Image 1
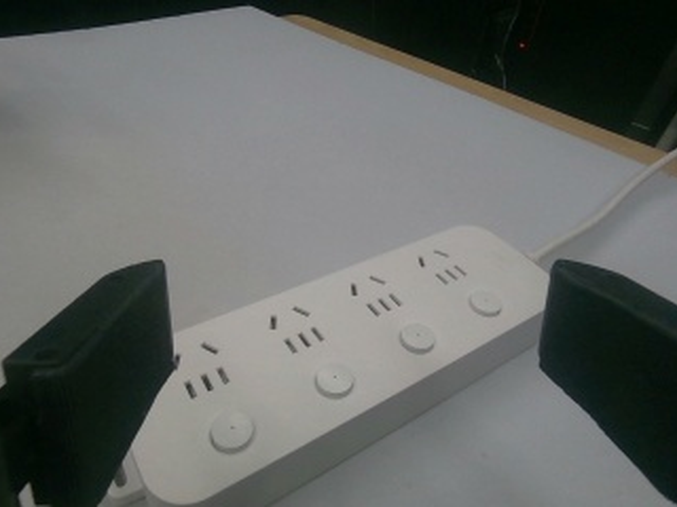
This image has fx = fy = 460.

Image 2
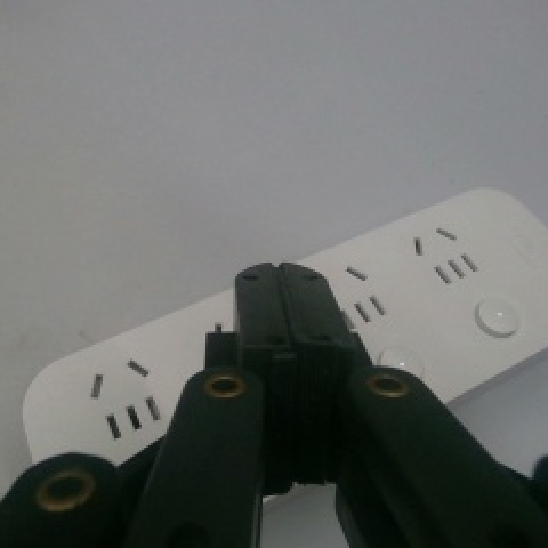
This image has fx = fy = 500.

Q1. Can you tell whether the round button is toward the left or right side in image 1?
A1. left

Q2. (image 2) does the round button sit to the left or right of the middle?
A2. right

